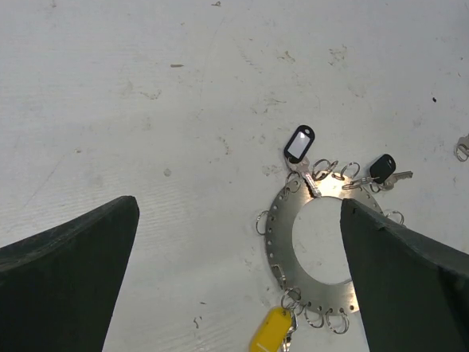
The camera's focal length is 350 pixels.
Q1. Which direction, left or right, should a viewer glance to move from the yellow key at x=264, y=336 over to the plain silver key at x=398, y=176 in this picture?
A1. right

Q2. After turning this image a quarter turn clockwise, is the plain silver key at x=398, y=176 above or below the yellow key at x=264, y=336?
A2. below

